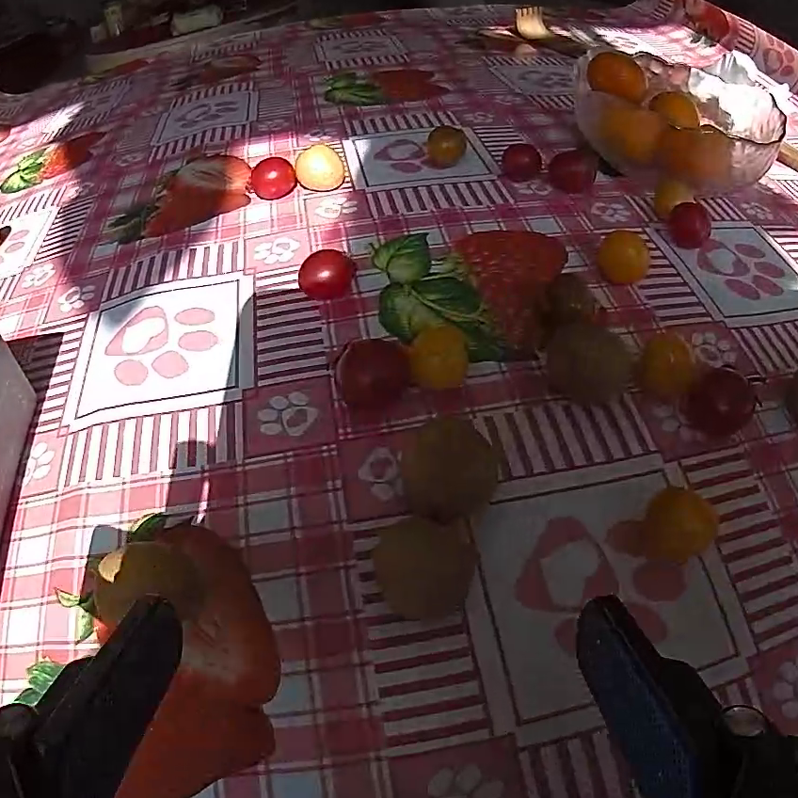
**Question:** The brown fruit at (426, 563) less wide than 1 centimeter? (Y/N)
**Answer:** N.

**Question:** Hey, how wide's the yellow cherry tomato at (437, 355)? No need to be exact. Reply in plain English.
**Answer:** It measures about 2 centimeters.

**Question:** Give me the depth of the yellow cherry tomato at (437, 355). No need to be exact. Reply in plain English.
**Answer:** That's 17 centimeters.

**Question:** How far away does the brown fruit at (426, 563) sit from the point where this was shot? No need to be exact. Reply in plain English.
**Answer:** 13 centimeters from the camera.

